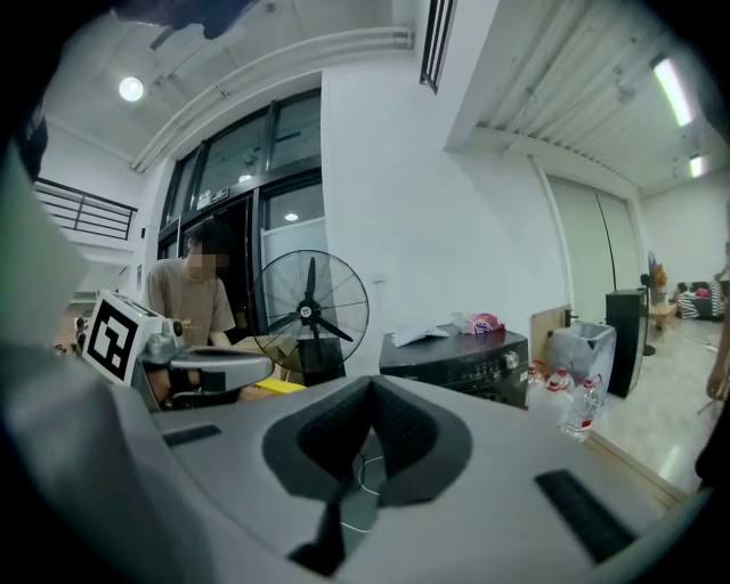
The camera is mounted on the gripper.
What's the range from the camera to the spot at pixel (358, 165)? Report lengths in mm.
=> 1371 mm
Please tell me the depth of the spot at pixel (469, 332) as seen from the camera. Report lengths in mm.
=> 748 mm
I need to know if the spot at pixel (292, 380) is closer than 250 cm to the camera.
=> Yes
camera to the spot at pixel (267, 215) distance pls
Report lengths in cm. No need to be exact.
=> 188 cm
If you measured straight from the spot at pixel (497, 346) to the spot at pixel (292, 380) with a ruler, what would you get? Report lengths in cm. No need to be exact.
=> 144 cm
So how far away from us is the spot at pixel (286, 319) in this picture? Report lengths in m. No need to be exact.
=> 1.01 m
